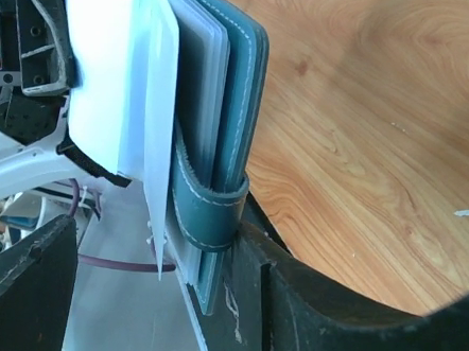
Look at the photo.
[request] State whether the card holder near 230,79 appears left or right of the gripper.
[reply] right
[request] Is the gap between the fingertips and the small stitched strap near 209,207 smaller than 5.1 centimeters? Answer yes or no.
[reply] yes
[request] Estimate the camera's range to the card holder near 230,79. Round it.
[reply] 12 centimeters
